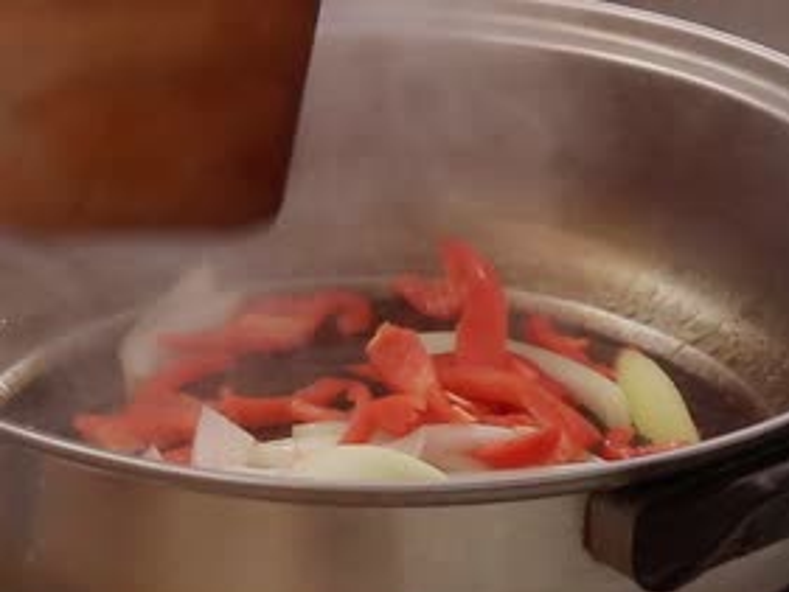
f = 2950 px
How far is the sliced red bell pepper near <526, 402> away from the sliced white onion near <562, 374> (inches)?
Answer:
about 2.0 inches
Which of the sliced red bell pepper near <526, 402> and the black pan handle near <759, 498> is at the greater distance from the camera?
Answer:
the sliced red bell pepper
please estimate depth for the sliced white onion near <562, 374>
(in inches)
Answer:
about 36.3 inches
